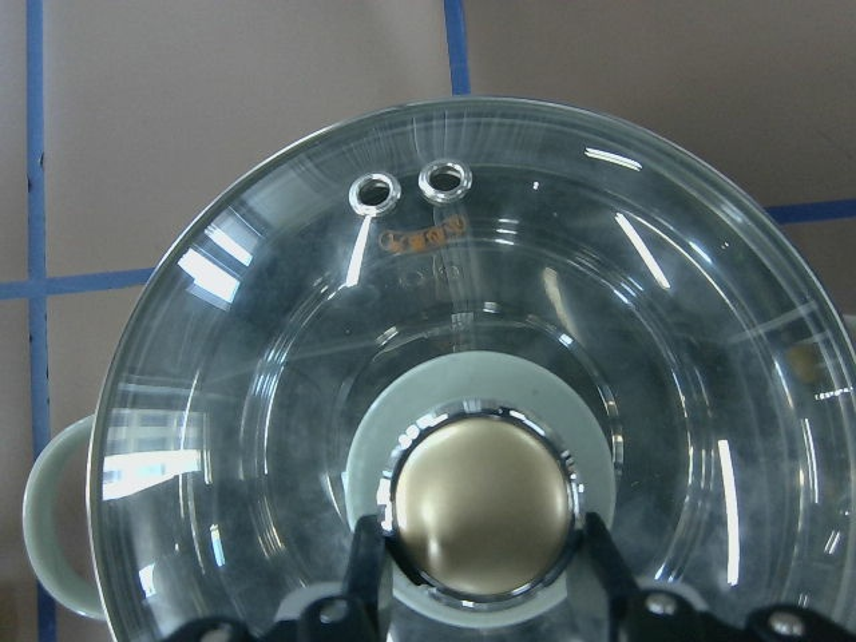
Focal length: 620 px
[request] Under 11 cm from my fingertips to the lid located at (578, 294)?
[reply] Yes
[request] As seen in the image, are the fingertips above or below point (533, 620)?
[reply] Above
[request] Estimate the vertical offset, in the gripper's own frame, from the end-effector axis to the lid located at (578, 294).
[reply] 6.3 cm up
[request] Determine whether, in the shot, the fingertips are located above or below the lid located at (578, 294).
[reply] Below
